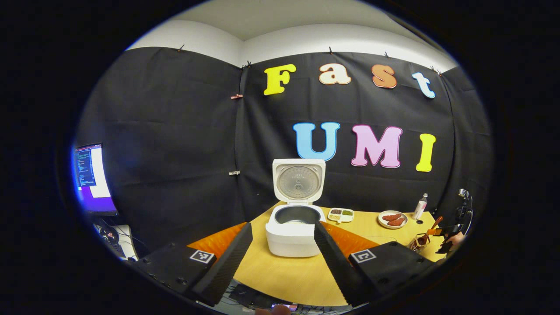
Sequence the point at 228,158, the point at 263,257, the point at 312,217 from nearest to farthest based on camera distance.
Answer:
the point at 263,257
the point at 312,217
the point at 228,158

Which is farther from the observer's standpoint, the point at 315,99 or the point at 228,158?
the point at 228,158

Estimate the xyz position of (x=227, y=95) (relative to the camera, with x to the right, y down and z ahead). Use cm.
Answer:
(-45.6, -62.7, 101.7)

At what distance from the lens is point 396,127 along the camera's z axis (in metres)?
0.63

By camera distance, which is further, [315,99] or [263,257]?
[315,99]

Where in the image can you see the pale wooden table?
[284,271]

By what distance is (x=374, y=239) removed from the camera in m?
0.45

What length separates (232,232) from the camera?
0.11 m

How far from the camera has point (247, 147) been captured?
1.16 meters

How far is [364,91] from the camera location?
0.70 metres

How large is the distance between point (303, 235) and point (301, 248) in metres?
0.08

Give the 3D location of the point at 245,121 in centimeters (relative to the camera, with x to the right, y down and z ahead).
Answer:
(-30.2, -37.7, 114.2)

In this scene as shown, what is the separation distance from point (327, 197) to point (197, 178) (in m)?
0.94

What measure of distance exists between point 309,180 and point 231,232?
0.56 metres

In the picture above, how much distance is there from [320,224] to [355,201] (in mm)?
878

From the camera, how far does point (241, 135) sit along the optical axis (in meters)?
1.15

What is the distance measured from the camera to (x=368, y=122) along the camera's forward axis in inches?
29.05

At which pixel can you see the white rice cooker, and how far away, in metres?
[294,236], 0.393 metres

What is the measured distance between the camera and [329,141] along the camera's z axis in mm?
892
